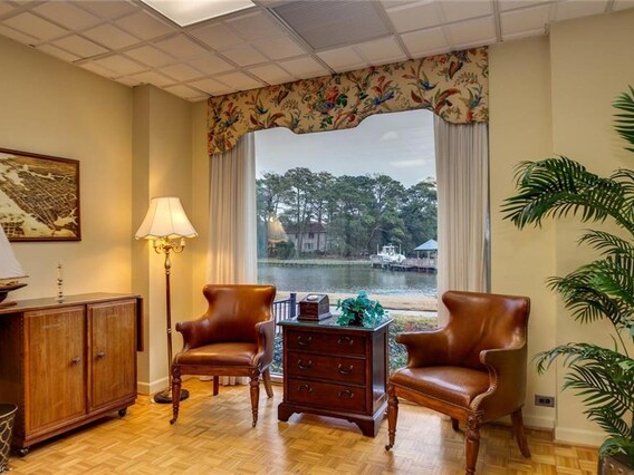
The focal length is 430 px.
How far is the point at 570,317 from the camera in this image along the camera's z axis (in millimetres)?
2754

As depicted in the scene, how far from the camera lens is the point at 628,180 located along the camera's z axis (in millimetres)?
2632

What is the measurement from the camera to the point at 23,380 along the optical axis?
2.70 m

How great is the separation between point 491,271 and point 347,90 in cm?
189

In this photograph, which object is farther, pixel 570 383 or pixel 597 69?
pixel 597 69

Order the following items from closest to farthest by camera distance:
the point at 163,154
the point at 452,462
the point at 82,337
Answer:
the point at 452,462
the point at 82,337
the point at 163,154

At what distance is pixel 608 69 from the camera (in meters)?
2.70

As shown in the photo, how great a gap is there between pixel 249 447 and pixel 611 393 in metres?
2.12

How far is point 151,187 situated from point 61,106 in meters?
0.92

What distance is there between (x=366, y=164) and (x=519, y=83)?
53.0 inches

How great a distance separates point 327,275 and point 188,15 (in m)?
2.39

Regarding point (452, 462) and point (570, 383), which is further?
point (452, 462)

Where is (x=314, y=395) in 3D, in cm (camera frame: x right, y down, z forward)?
(-2, 116, 312)

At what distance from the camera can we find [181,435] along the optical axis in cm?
300

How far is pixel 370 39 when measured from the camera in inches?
119

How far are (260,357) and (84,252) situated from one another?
173 centimetres

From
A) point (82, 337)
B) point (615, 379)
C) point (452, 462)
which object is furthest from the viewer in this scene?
point (82, 337)

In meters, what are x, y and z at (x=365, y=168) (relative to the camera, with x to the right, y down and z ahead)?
(0.44, -0.61, 3.80)

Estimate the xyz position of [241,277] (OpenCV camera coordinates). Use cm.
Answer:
(-72, 38, 407)

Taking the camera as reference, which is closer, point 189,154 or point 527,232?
point 527,232

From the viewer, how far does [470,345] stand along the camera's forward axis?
112 inches

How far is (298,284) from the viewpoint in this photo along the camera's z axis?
13.6ft

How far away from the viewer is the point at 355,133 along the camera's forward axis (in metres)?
3.84
